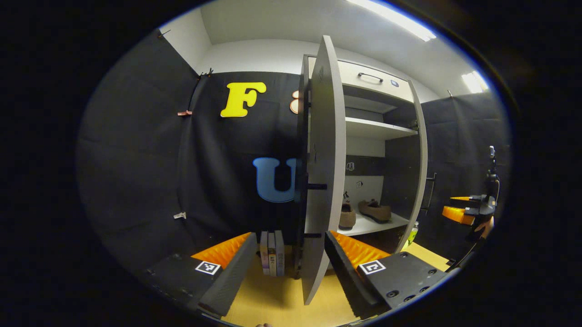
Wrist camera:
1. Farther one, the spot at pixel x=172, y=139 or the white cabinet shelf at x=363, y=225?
The spot at pixel x=172, y=139
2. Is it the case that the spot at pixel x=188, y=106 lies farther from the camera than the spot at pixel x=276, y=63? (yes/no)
No
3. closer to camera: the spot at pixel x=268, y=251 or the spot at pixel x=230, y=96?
The spot at pixel x=268, y=251
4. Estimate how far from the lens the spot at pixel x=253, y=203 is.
Roughly 939 mm
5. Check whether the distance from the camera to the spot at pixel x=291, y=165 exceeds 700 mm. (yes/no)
Yes
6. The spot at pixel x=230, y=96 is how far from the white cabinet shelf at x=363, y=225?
Roughly 1190 mm
